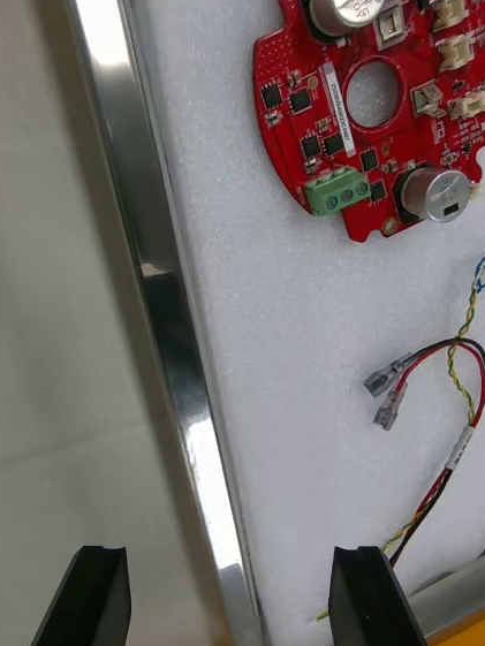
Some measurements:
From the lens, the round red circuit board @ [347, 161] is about 151 mm away.
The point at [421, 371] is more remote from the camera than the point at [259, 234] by 50 mm.
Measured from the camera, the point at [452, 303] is 199 mm away.
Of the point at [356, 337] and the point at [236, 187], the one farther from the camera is the point at [356, 337].
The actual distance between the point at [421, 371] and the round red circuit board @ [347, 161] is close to 104 mm.
